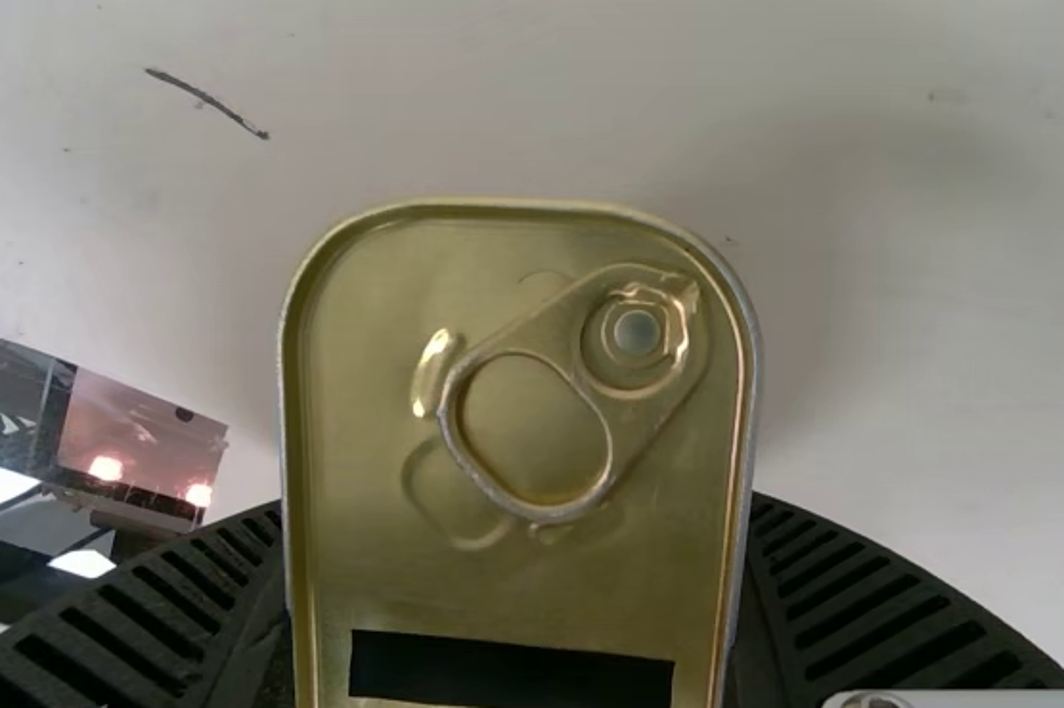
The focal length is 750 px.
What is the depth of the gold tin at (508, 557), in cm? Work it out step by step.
True size: about 5.7 cm
Endpoints: (288, 557), (743, 557)
Size in pixels = 743 - 288 = 455 px
Depth = focal length * true size / size in pixels = 750 * 5.7 / 455 = 9.4 cm
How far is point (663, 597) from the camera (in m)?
0.093
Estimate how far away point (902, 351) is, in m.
0.154
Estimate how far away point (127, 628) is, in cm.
8.6
